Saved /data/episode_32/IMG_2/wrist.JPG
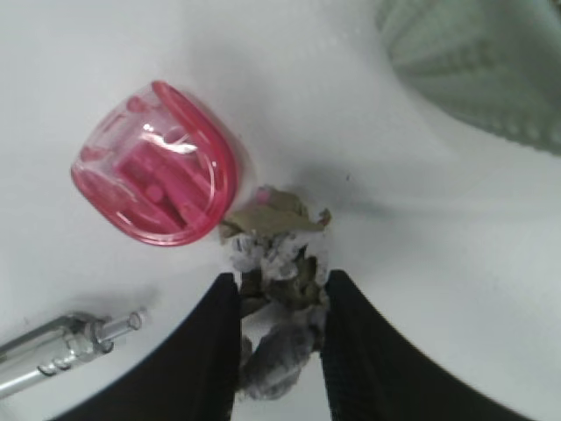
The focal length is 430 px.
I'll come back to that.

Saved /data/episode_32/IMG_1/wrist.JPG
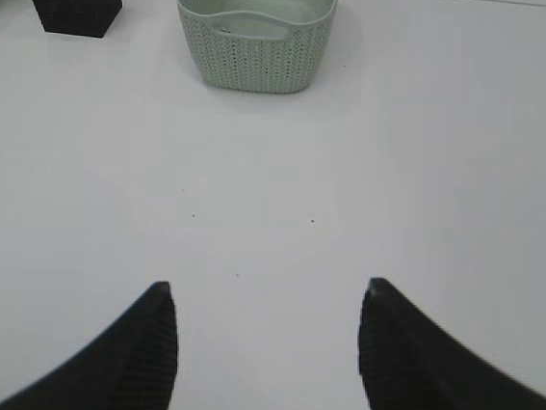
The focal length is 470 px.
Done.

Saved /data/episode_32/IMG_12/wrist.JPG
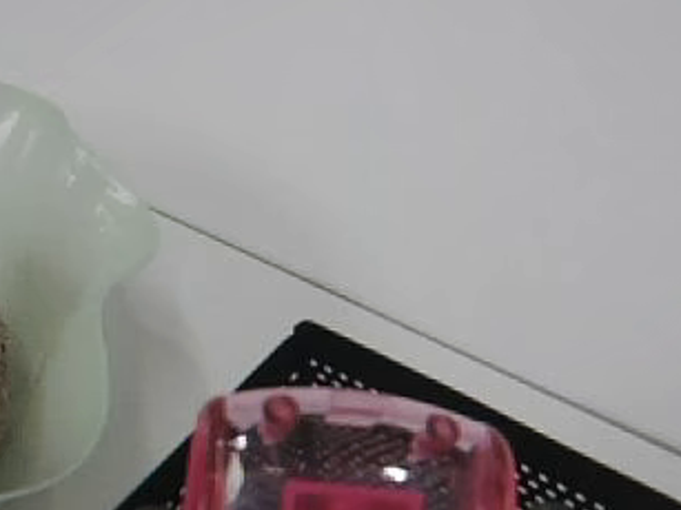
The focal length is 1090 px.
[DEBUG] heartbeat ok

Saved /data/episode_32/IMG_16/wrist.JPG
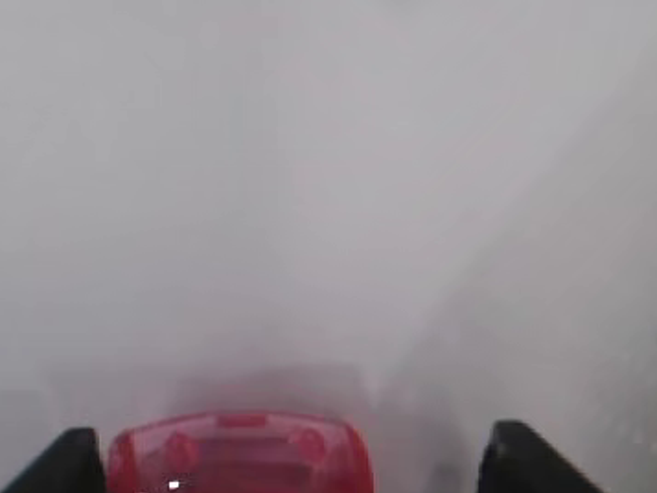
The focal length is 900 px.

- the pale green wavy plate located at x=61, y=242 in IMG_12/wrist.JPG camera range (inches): 12.9
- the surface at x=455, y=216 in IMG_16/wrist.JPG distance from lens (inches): 5.9
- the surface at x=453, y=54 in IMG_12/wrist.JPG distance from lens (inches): 17.9
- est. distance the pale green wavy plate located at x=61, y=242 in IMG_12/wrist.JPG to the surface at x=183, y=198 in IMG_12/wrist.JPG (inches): 2.9
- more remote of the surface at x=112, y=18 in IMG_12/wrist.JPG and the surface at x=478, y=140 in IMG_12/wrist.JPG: surface at x=112, y=18 in IMG_12/wrist.JPG
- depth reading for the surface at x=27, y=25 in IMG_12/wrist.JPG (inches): 19.3
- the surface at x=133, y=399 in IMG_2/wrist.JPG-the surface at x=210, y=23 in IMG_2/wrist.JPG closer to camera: surface at x=133, y=399 in IMG_2/wrist.JPG
